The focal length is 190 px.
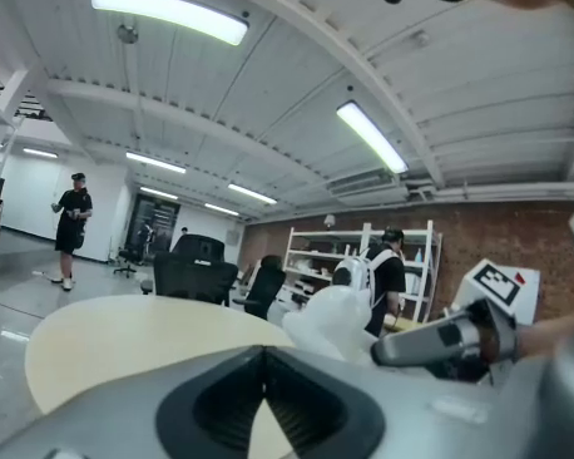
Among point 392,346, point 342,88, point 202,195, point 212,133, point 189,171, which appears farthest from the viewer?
point 202,195

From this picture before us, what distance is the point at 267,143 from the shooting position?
2812 mm

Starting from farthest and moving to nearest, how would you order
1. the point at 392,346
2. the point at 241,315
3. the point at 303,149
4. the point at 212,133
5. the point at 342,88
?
the point at 303,149 → the point at 212,133 → the point at 342,88 → the point at 241,315 → the point at 392,346

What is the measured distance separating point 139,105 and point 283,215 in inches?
150.06

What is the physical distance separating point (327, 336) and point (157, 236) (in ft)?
17.062

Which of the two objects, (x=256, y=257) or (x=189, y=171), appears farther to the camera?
(x=256, y=257)

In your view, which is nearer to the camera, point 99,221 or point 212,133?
point 212,133

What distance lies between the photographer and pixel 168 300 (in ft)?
2.712

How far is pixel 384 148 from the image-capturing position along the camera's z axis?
184.4cm

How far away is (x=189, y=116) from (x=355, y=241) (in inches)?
128.95

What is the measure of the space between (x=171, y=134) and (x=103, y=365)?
343.7cm

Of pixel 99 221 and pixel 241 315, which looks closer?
pixel 241 315

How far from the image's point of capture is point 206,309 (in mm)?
873

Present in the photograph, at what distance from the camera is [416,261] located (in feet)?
7.104

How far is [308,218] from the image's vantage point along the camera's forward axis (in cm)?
457.9

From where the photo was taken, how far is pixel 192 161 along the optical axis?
11.725 feet

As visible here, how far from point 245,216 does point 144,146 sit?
2.899 m

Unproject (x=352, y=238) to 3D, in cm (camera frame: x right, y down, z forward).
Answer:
(114.9, 14.9, 327.7)

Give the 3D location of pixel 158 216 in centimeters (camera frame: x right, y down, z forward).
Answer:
(-330.6, -42.7, 426.8)

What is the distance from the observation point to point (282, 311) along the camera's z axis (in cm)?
396.3

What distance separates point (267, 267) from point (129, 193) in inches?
182.86

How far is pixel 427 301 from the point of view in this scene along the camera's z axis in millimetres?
2254

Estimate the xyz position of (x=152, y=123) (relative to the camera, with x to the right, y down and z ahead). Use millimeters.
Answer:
(-2009, -1731, 2356)
